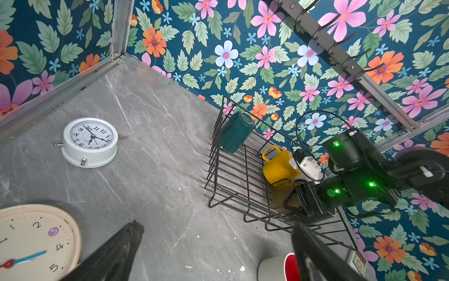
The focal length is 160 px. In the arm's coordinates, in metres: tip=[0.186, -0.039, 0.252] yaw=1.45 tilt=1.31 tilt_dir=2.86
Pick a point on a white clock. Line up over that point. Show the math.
White clock: at (89, 135)
Spot straight below the gripper: below the picture
Gap right in the picture ≈ -0.152 m
Gap up in the picture ≈ 0.194 m
Picture right, in the arm's axes = (cos(yaw), sin(yaw)) = (cos(1.45), sin(1.45)) = (0.121, 0.993)
Picture up, in the arm's axes = (-sin(yaw), cos(yaw)) = (-0.993, 0.121)
Move = gap right × picture right + gap up × picture up = -0.152 × (0.121, 0.993) + 0.194 × (-0.993, 0.121) = (-0.211, -0.127) m
Target = tip + move = (0.186, -0.039) + (-0.211, -0.127) = (-0.025, -0.166) m
Distance to move = √((-0.211)² + (-0.127)²) = 0.246 m
Lined up before moving (within 0.02 m)? 0.246 ≥ 0.02, so no
